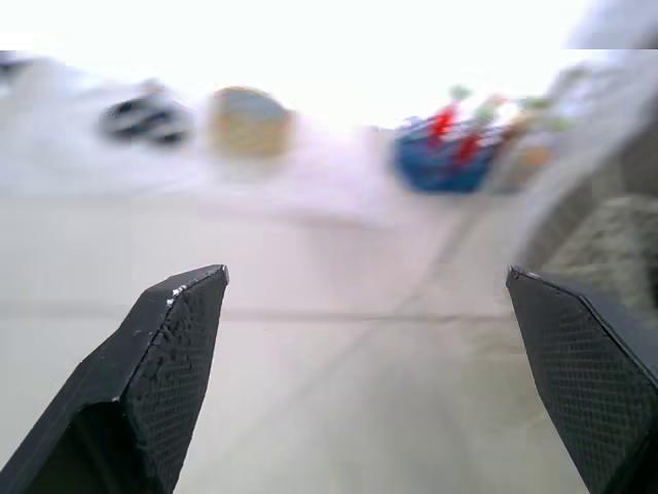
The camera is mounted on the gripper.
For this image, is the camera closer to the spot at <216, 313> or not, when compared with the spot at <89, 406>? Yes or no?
no
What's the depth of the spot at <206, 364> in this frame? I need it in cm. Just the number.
8.8
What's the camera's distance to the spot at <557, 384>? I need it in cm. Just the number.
8.0
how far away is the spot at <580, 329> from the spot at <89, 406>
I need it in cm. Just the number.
8.1
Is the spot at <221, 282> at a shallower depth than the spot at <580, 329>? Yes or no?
no
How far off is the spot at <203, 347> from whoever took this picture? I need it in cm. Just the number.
8.5
